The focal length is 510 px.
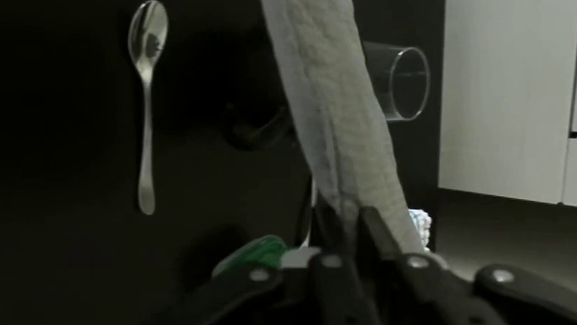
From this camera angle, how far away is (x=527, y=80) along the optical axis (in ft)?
2.627

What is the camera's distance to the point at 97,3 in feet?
1.254

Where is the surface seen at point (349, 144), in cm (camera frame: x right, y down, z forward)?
(1.8, -0.5, 15.8)

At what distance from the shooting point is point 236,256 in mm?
496

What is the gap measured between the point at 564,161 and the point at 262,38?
21.94 inches

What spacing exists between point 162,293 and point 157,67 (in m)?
0.199

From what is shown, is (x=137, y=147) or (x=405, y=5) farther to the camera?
(x=405, y=5)

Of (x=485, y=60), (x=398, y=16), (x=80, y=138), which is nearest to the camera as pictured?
(x=80, y=138)

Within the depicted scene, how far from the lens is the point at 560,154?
78.4 centimetres

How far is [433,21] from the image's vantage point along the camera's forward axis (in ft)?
2.405

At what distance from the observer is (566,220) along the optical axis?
0.945 m

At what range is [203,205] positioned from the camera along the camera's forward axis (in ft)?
1.559

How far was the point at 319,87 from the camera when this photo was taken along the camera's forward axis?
153 mm

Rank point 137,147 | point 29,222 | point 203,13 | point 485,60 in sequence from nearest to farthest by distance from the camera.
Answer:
point 29,222, point 137,147, point 203,13, point 485,60

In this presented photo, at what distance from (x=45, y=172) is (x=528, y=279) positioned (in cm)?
33.7

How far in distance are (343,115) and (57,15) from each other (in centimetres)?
28.7

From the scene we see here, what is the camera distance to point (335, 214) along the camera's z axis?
0.159 metres

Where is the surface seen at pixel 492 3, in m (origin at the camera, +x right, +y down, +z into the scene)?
(0.305, -0.239, 0.816)

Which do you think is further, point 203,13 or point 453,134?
point 453,134

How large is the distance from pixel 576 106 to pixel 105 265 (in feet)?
2.235

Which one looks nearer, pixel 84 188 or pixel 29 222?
pixel 29 222

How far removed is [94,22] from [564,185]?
696mm

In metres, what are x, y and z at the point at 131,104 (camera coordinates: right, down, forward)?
(-0.128, -0.047, 0.410)
